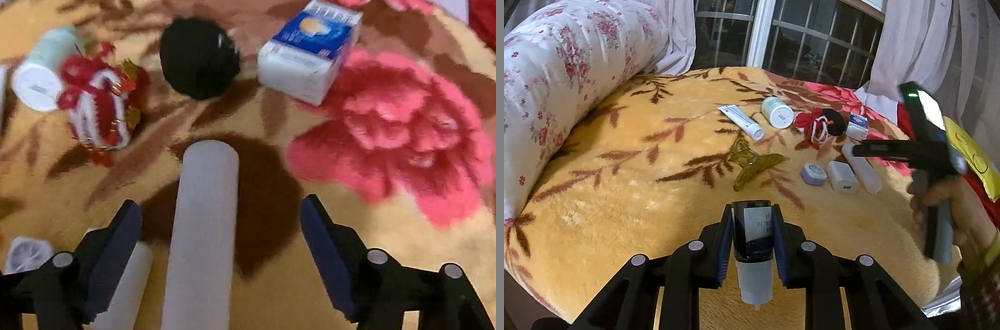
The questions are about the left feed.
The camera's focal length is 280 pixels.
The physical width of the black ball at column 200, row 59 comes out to 0.054 meters.
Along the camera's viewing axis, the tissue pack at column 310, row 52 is 0.183 meters out.
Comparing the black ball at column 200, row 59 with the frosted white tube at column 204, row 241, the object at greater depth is the black ball.
